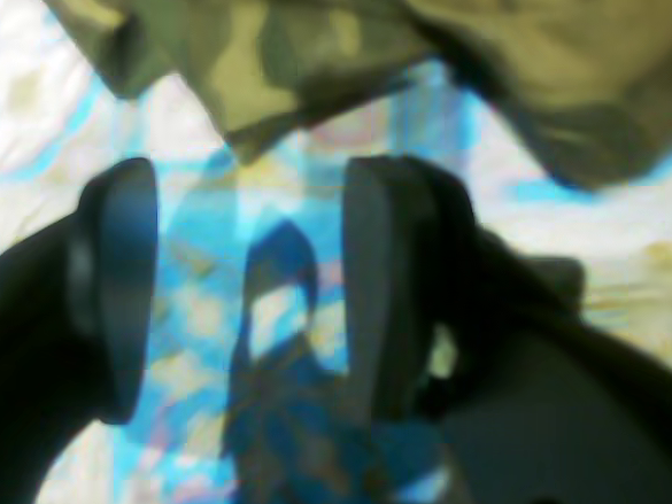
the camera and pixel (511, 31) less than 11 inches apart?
Yes
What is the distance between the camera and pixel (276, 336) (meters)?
The camera is 0.161 meters from pixel (276, 336).
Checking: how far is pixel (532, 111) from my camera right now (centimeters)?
Estimated at 14.7 centimeters.
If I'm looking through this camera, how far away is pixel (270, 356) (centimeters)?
The camera is 16.2 centimeters from pixel (270, 356).
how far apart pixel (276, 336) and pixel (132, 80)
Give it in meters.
Roughly 0.081 meters.
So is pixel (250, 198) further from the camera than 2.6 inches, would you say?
Yes
